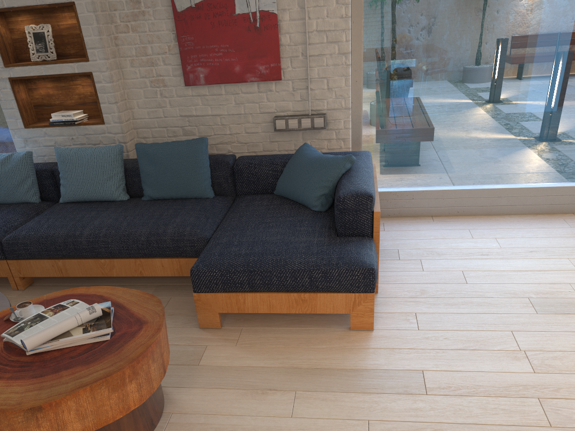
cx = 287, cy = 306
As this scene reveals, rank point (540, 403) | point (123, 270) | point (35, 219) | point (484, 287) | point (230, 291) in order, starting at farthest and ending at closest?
point (35, 219), point (123, 270), point (484, 287), point (230, 291), point (540, 403)

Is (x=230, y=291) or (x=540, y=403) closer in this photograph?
(x=540, y=403)

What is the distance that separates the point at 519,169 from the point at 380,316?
2006mm

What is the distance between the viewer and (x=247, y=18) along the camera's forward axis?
3.44 m

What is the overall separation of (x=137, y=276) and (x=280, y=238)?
41.5 inches

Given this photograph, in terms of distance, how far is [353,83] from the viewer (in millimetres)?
3631

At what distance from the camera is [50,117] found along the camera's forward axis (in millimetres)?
4011

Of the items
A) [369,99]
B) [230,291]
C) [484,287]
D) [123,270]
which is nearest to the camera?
[230,291]

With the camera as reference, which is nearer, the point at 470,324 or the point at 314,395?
the point at 314,395

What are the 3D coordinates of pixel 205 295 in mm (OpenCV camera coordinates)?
(-453, -62, 2716)

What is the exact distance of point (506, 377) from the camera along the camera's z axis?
7.52 ft

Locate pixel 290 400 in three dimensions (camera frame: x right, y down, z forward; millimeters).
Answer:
(12, 433, 2262)

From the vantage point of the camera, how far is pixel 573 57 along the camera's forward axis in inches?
135

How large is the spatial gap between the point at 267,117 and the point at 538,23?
1.98 m

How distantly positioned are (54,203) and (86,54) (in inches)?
44.4

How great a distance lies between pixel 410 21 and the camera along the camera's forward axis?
3.44 m

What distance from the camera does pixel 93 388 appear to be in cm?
175

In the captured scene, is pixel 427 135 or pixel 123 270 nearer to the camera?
pixel 123 270

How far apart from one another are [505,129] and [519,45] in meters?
0.56

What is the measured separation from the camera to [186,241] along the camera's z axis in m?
3.05

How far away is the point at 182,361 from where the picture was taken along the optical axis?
2583mm

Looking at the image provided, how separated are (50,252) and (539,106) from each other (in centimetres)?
361

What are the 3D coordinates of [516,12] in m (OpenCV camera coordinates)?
(1.56, -2.01, 3.33)
